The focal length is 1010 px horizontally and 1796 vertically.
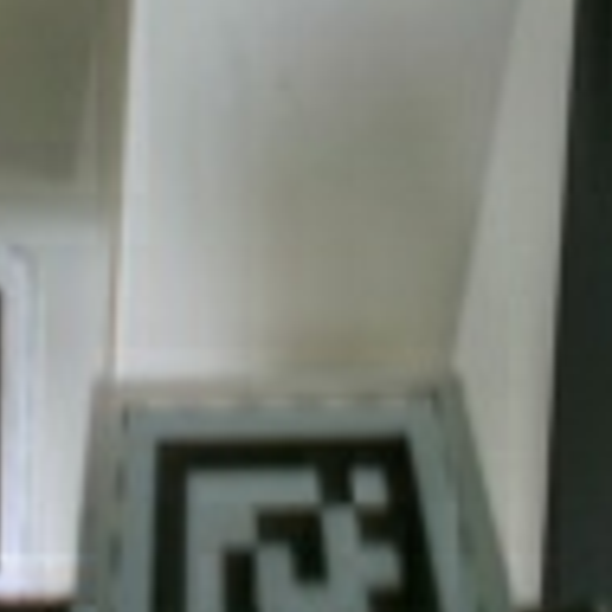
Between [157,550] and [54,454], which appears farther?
[54,454]

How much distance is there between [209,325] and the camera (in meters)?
0.090

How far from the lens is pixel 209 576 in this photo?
66 millimetres

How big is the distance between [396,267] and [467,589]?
0.026 meters

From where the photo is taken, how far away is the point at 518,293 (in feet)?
0.563

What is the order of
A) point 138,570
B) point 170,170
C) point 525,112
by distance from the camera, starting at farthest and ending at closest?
point 525,112
point 170,170
point 138,570

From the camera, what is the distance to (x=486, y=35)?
84mm

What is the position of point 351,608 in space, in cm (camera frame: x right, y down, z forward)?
(0.3, 1.1, 6.5)

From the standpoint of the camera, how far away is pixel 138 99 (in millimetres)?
83

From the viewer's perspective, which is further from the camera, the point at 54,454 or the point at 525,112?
the point at 525,112

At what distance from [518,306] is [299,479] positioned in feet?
0.355

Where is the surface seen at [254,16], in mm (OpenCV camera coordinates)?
(-4, -13, 82)

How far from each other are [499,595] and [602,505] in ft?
0.559

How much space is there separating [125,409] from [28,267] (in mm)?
19

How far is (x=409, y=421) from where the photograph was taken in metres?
0.074

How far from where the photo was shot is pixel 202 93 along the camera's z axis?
84mm

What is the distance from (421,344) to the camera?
9.3cm

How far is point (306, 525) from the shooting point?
0.225 feet

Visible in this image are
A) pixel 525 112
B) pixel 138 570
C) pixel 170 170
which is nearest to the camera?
pixel 138 570

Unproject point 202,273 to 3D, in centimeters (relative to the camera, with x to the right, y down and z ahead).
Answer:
(-0.9, -0.2, 8.9)

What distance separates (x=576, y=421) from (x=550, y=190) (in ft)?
0.202
